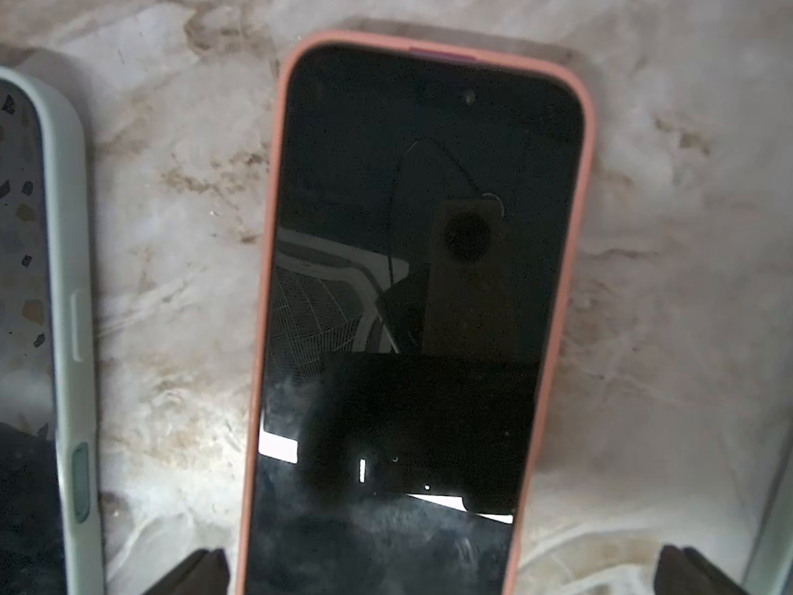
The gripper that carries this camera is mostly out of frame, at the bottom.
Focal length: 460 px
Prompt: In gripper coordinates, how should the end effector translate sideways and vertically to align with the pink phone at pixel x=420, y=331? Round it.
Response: Left by 1 cm, up by 3 cm.

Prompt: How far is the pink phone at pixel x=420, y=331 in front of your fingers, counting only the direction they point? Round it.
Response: Roughly 4 cm.

